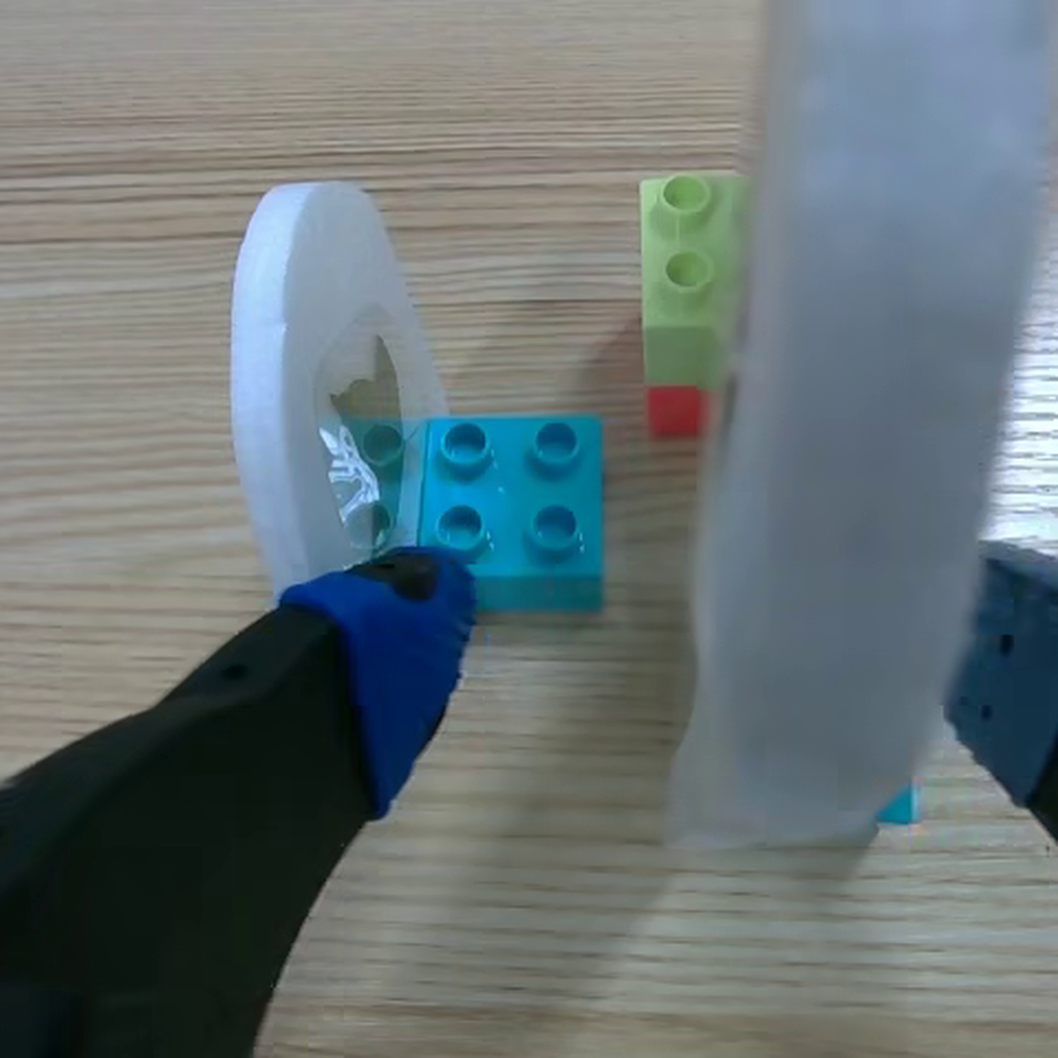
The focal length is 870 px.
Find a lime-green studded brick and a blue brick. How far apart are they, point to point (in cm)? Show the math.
Lime-green studded brick: at (693, 210), depth: about 14.3 cm
Blue brick: at (510, 497), depth: about 15.1 cm
Gap across the image: about 5.6 cm
Depth gap = 15.1 - 14.3 = 0.8 cm
Straight-line distance = sqrt(gap across the image^2 + depth gap^2) = sqrt(5.6^2 + 0.8^2) = 5.7 cm
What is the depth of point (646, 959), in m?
0.146
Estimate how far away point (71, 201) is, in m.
0.210
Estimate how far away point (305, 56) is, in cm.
22.2
